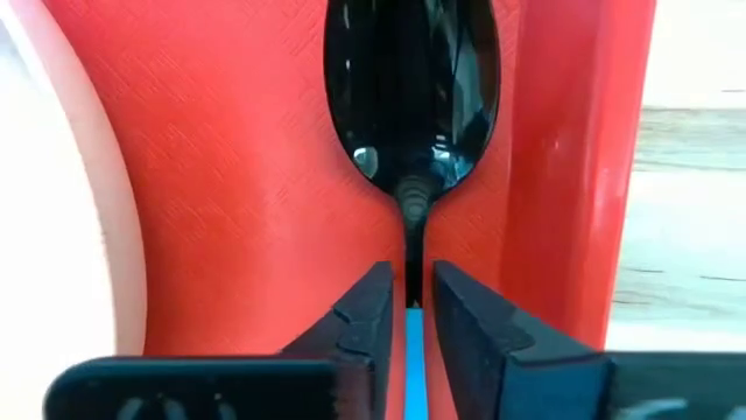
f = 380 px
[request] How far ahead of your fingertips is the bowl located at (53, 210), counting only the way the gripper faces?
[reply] About 2 cm along the axis.
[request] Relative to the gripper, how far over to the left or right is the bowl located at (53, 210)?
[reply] 12 cm left.
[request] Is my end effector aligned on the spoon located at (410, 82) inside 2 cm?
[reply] no
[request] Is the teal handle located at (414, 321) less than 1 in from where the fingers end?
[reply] yes
